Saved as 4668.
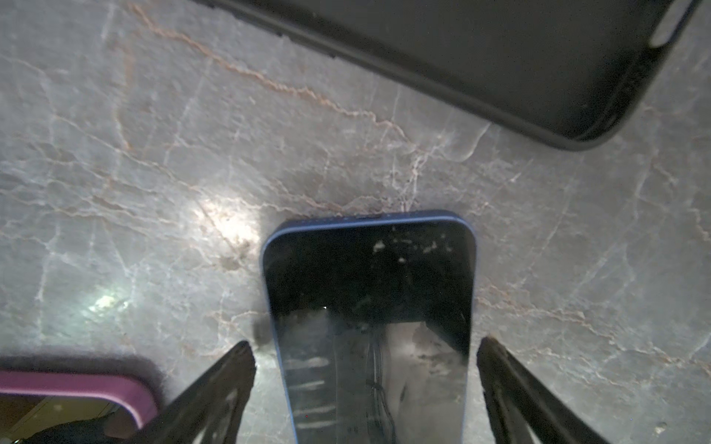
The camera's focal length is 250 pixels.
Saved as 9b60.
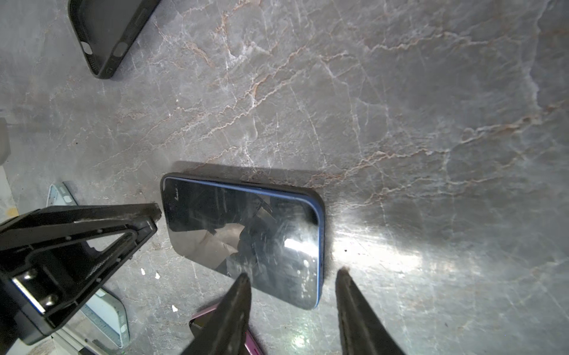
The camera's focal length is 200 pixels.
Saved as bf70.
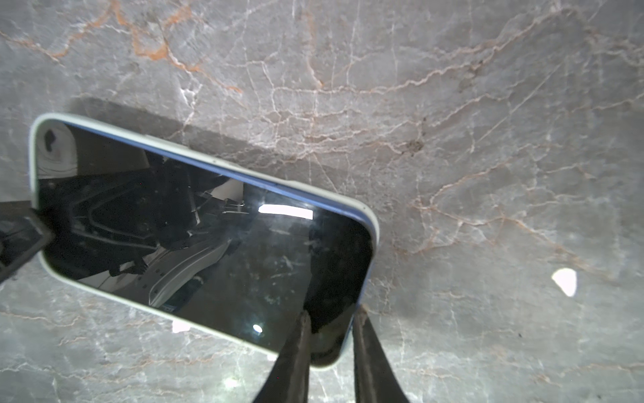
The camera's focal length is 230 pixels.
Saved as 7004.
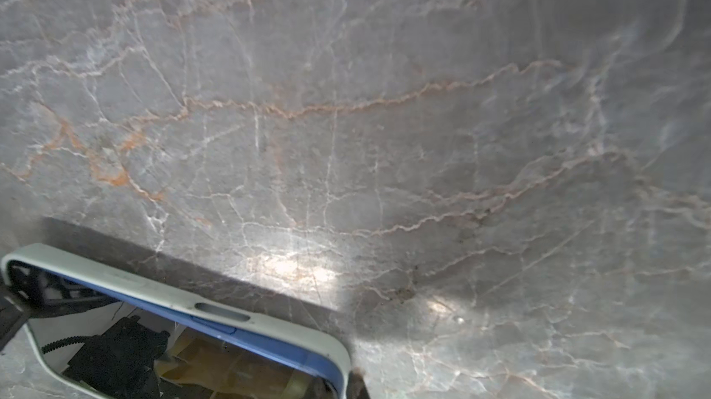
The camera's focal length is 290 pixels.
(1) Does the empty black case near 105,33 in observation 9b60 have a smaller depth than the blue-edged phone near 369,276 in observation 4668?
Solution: nope
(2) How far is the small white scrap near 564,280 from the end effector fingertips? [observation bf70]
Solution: 0.100 meters
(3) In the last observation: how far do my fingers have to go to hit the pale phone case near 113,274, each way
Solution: left: 0.087 meters, up: 0.021 meters and forward: 0.035 meters
